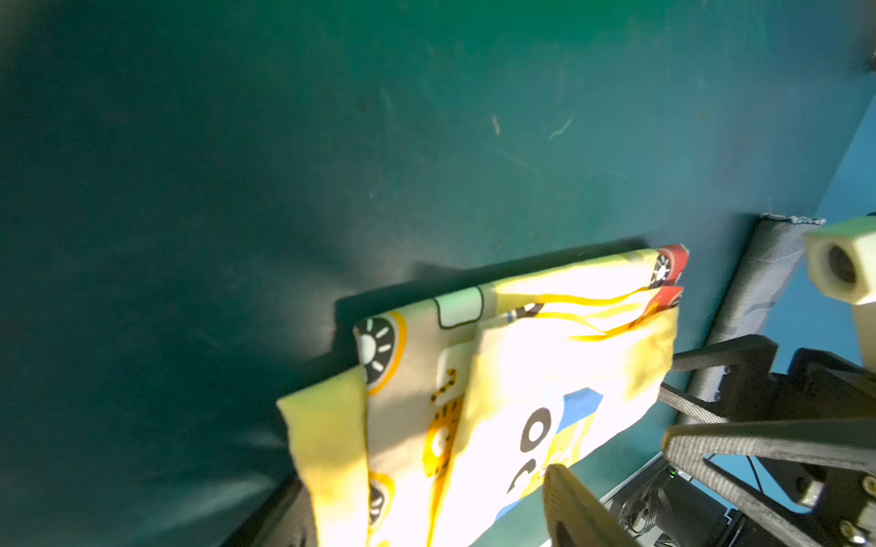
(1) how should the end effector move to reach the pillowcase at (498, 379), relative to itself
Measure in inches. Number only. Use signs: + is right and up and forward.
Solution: (+0.9, +0.4, +0.7)
